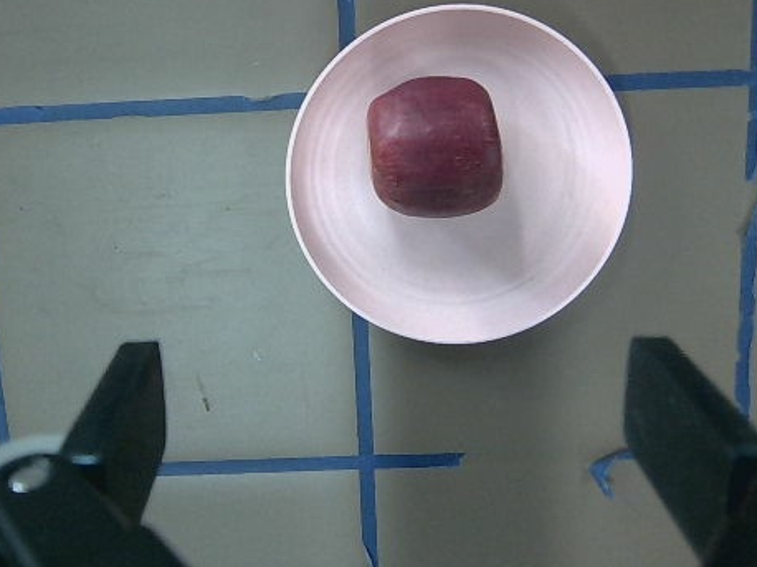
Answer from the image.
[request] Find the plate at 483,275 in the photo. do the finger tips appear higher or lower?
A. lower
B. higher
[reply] A. lower
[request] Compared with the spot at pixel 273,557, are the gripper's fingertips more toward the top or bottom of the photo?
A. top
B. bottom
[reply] A. top
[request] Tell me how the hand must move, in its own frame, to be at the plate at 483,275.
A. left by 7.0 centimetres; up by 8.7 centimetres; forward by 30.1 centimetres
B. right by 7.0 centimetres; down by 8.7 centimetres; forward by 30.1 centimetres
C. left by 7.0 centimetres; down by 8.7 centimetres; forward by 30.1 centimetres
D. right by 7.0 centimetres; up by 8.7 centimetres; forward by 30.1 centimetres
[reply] B. right by 7.0 centimetres; down by 8.7 centimetres; forward by 30.1 centimetres
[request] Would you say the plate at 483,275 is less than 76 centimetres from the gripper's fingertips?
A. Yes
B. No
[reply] A. Yes
